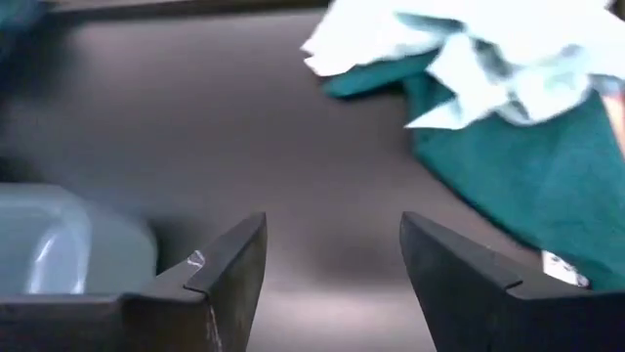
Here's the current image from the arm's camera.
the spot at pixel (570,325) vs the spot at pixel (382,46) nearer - The spot at pixel (570,325).
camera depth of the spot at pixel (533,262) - 30.7 cm.
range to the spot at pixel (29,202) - 27.0 cm.
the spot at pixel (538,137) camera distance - 31.3 cm.
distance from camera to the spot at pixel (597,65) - 28.3 cm.
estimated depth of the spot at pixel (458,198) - 32.7 cm.
